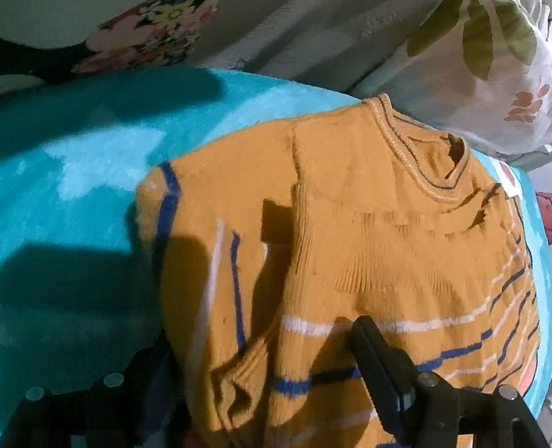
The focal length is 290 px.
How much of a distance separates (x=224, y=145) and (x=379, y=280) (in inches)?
3.81

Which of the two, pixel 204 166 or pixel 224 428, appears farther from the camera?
pixel 204 166

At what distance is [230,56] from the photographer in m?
0.215

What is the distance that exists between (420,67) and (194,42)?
0.178m

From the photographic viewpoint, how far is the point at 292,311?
3.94 inches

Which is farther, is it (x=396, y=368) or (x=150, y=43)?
(x=150, y=43)

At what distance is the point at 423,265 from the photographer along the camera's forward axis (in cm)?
15.1

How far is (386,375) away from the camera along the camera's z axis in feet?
0.245

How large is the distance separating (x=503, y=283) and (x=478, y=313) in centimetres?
9.3

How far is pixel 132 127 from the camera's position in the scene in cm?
12.8

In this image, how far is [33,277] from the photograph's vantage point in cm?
8.7

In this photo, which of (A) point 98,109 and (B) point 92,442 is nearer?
(B) point 92,442

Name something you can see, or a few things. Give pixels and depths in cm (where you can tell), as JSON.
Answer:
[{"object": "floral pillow", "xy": [510, 48]}, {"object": "mustard striped sweater", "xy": [372, 267], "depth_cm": 13.3}, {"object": "turquoise blanket", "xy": [15, 219]}]

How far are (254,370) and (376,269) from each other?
76mm

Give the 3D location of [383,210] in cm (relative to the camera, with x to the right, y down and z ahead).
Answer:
(6.4, -0.9, 16.9)

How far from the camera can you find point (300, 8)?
174 mm

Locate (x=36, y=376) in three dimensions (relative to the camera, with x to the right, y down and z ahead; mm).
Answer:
(-95, 59, 75)

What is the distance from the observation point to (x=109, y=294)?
0.334 feet
